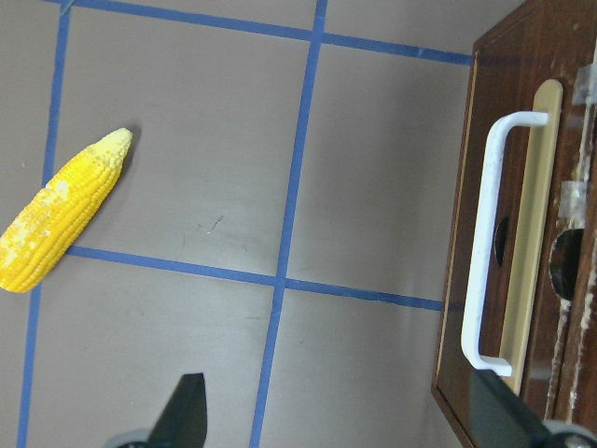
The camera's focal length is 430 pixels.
**Question:** With the gripper at the image centre, which of its sides is more likely to bump the corn located at (54, 218), right or left?
(A) right (B) left
**Answer:** B

**Question:** If a divider is placed between the corn located at (54, 218) and the handle located at (469, 343), on which side of it in the image does the handle located at (469, 343) end up, left or right?
(A) left (B) right
**Answer:** B

**Question:** If the image were mirrored left to right before planning, on which side, left or right, would the handle located at (469, 343) appear?
(A) right (B) left
**Answer:** B

